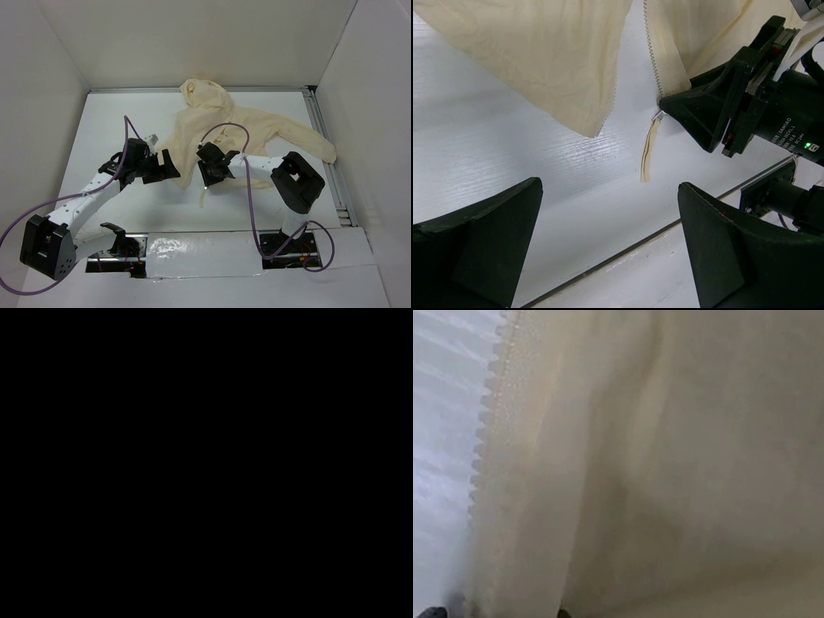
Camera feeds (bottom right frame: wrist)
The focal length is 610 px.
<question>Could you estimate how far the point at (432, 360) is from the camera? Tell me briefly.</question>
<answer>Around 4.9 inches.</answer>
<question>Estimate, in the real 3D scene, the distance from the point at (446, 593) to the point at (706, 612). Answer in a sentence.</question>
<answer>My estimate is 2.4 inches.</answer>
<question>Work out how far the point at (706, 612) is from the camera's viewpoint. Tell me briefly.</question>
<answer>Close to 5.4 inches.</answer>
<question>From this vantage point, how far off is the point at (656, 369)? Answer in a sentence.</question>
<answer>It's about 4.9 inches away.</answer>
